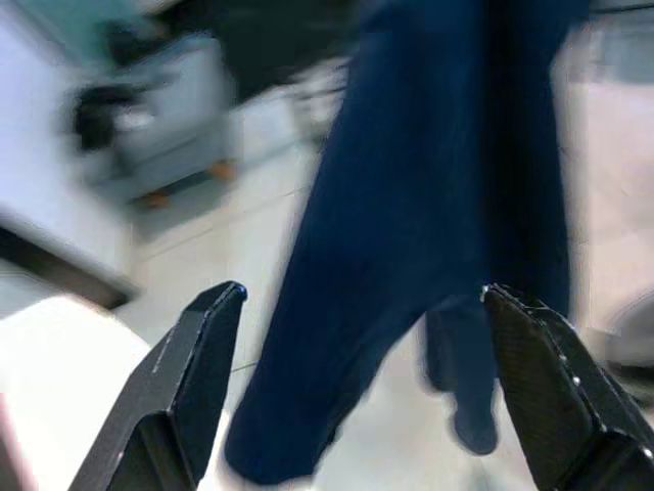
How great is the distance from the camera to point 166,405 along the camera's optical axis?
0.067 meters

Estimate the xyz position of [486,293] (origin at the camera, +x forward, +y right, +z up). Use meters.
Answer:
(0.109, 0.041, -0.013)

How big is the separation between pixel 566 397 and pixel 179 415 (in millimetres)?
67

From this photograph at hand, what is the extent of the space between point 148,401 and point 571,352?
0.245 feet

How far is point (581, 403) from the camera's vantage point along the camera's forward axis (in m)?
0.068

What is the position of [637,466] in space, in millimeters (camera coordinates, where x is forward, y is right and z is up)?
(63, 47, -34)

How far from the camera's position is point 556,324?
0.083 m

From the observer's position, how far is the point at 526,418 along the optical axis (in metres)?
0.088

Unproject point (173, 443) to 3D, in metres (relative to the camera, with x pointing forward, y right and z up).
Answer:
(0.069, -0.027, -0.033)

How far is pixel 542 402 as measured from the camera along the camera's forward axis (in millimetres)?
80

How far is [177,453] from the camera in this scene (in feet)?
0.234

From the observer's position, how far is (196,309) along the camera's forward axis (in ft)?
0.292

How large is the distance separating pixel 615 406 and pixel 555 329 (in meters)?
0.017

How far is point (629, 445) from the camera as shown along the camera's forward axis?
2.46 inches

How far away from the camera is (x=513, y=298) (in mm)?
99
